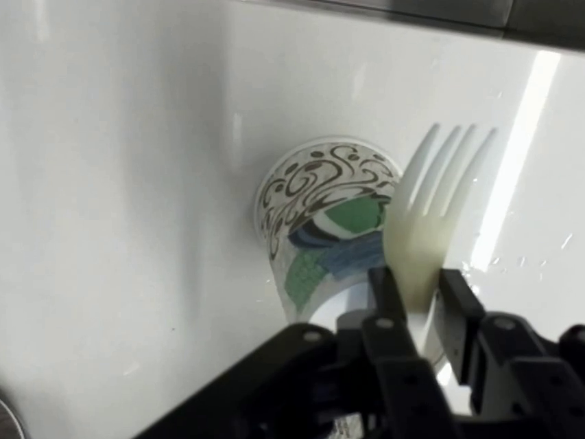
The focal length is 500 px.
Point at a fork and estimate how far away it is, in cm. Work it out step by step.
Location: (435, 184)
Edge pixels: (393, 197), (456, 222)
Apparent size = √((456 - 393)² + (222 - 197)²) = 68 px
True size ≈ 2.4 cm
Depth = focal length × true size / apparent size = 500 × 2.4 / 68 = 17.6 cm
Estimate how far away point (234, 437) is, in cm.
8.9
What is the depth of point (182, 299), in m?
0.307
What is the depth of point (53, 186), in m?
0.263
